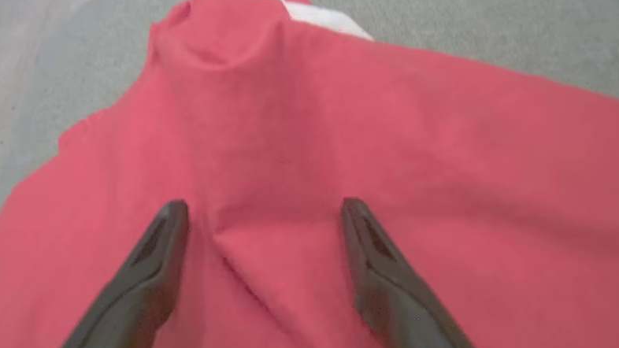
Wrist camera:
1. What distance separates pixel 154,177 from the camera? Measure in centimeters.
Looks like 12.0 centimeters.
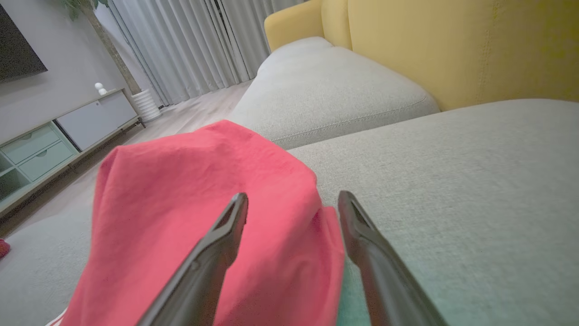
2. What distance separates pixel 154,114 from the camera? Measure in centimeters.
Looks like 292.1 centimeters.
